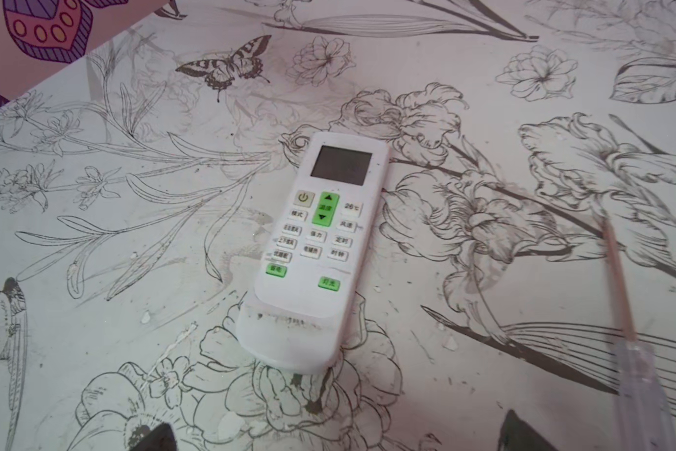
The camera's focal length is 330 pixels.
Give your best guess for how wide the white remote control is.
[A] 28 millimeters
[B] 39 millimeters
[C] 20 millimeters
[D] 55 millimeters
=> D
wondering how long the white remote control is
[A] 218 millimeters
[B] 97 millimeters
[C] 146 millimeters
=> C
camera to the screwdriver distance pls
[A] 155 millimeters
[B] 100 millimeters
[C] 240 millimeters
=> A
